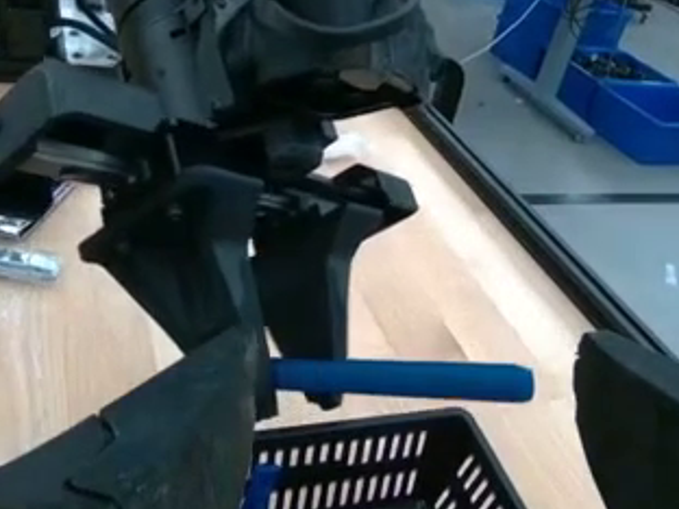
<question>Depth estimate for the point at 588,501, please. (in cm)</question>
<answer>36.8</answer>
<question>Find the depth of the point at 662,401. (in cm)</question>
<answer>7.9</answer>
<question>what depth is the point at 671,272 at
(in cm)</question>
<answer>223.2</answer>
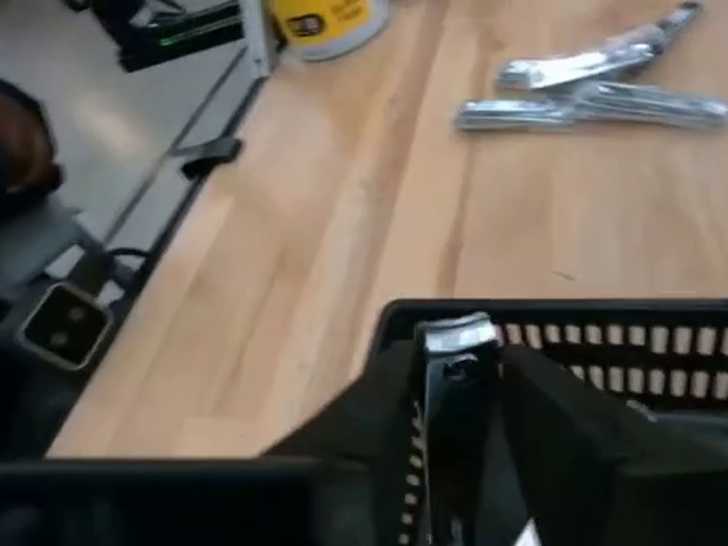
<question>Depth estimate for the point at 608,216, please. (in cm)</question>
<answer>23.4</answer>
<question>Find the depth of the point at 87,408. (in cm)</question>
<answer>30.1</answer>
<question>what depth is the point at 715,73 at
(in cm)</question>
<answer>26.1</answer>
